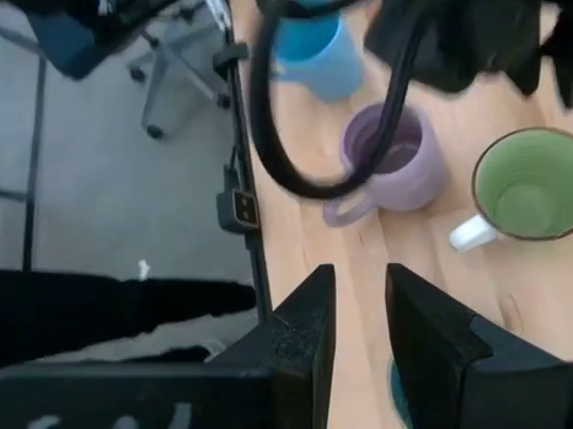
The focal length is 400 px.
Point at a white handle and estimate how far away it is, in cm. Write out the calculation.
Position in the image: (467, 235)
Endpoints: (450, 244), (490, 224)
Apparent span = sqrt((490 - 450)**2 + (244 - 224)**2) = 45 px
Physical span ~ 3.8 cm
Depth = focal length * physical span / apparent span = 400 * 3.8 / 45 = 33.8 cm
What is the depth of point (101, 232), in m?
1.836
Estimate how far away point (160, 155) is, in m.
1.797
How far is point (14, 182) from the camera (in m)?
2.214
